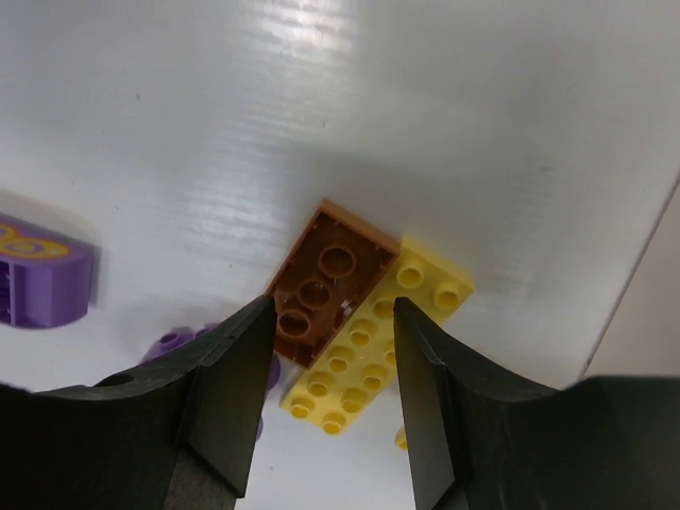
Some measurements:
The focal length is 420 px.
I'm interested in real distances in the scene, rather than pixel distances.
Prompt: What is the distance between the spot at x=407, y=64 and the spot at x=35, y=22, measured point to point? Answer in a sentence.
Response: The straight-line distance between the spot at x=407, y=64 and the spot at x=35, y=22 is 116mm.

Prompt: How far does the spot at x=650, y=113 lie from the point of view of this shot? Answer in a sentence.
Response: In this image, the depth of the spot at x=650, y=113 is roughly 126mm.

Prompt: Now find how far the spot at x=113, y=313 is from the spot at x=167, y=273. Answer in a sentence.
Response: The spot at x=167, y=273 and the spot at x=113, y=313 sit about 35mm from each other.

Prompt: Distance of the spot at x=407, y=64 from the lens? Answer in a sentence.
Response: The estimated depth of the spot at x=407, y=64 from the camera is 126mm.

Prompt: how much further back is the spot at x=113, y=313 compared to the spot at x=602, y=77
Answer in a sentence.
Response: Behind the spot at x=602, y=77, at a greater camera distance, sits the spot at x=113, y=313, by 54mm.

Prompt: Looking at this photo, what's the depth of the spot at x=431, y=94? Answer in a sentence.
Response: Seen from the camera, the spot at x=431, y=94 lies at a depth of 129mm.

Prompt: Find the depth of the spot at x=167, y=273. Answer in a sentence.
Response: The camera's distance to the spot at x=167, y=273 comes out to 166mm.

